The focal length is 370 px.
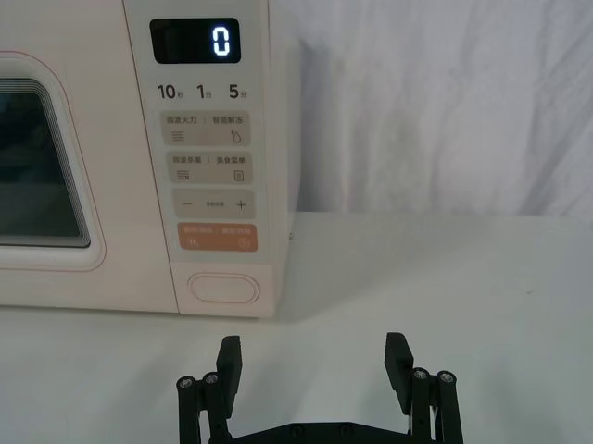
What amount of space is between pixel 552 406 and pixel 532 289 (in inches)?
5.71

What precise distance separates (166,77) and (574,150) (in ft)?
1.905

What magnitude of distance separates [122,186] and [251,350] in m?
0.157

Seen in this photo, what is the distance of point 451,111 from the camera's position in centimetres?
53.2

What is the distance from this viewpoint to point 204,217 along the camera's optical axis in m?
0.263

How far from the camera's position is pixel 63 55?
222 mm

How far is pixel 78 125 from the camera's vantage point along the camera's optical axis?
242 mm

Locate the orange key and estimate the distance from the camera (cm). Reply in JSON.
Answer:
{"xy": [220, 238], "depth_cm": 27.0}

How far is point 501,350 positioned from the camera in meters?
0.288

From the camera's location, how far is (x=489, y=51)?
19.47 inches

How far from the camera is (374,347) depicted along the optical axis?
0.291m

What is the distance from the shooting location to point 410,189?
23.20 inches

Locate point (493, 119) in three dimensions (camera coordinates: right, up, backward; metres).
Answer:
(0.290, 0.154, -0.531)

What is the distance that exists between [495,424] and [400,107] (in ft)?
1.403

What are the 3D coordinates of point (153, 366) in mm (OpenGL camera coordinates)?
(-107, -107, -272)

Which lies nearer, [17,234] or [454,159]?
[17,234]

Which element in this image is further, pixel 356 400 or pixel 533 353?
pixel 533 353
